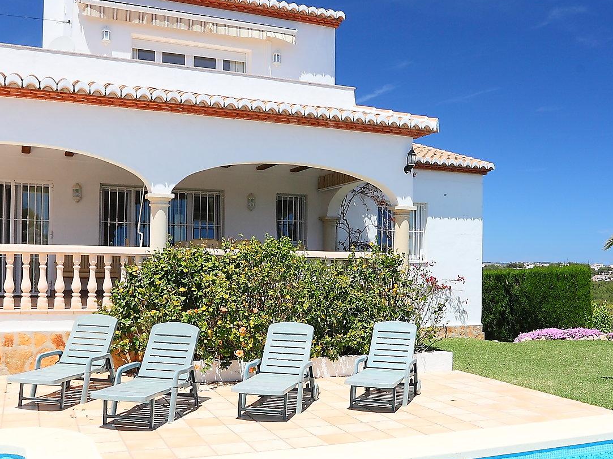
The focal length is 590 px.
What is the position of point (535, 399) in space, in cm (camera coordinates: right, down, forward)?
(386, 291, 1022)

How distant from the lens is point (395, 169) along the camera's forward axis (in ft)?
47.1

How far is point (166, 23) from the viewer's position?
18042mm

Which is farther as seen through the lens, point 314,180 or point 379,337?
point 314,180

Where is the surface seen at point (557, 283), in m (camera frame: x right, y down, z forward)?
(8.78, 1.95, 21.57)

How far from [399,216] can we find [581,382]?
5.22 metres

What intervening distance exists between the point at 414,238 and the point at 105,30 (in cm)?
1152

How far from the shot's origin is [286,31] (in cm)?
1971

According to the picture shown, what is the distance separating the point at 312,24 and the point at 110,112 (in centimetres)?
1103

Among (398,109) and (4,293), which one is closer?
(4,293)

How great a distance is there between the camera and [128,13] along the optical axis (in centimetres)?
1763

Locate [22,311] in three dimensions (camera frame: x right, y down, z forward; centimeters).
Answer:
(-527, 152, 1039)

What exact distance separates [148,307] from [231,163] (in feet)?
12.5

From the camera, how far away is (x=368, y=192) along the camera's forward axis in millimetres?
17619

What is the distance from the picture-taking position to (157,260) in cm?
1073

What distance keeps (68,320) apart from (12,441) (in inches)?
172

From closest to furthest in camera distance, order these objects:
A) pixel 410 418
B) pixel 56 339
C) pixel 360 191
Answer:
pixel 410 418 → pixel 56 339 → pixel 360 191

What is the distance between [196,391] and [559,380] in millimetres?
7466

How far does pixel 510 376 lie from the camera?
12.4 m

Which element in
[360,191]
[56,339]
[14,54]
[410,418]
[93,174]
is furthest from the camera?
[360,191]

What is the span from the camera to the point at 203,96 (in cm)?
1230

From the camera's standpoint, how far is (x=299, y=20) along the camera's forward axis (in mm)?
20427

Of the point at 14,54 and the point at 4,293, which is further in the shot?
the point at 14,54
